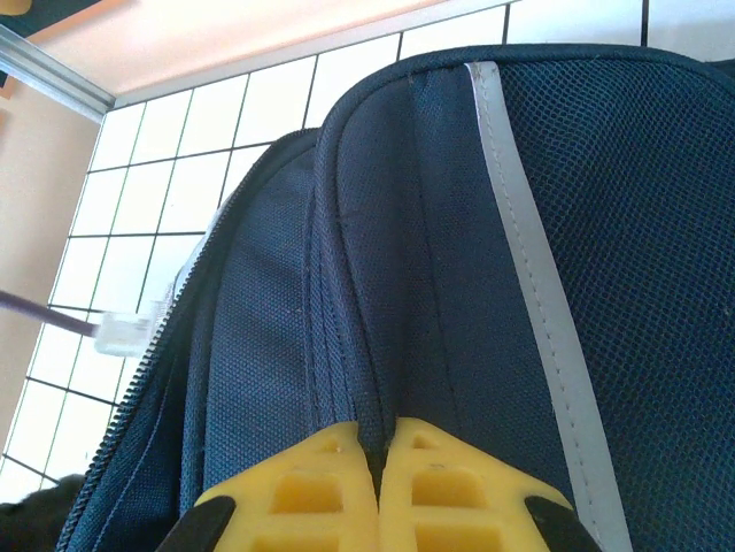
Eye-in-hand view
Can you estimate how far the surface at (79, 179) is from the surface at (476, 346), in millimeters? Answer in JSON.
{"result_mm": 771}
Does the gap between the lens and the surface at (238, 108) exceed 300 mm? Answer in JSON.
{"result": true}
Give me the depth of the surface at (580, 324). Measure in millimeters. Answer in JSON.
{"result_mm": 114}
Is it the case that the surface at (327, 24) lies farther from the camera than the surface at (79, 179)? Answer in JSON.
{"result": false}
What distance separates the surface at (57, 198) from the camera, in millimeters? Answer in JSON.
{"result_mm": 672}
Is the separation between the surface at (476, 346) and the camera under 70 mm? Answer in JSON.
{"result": false}
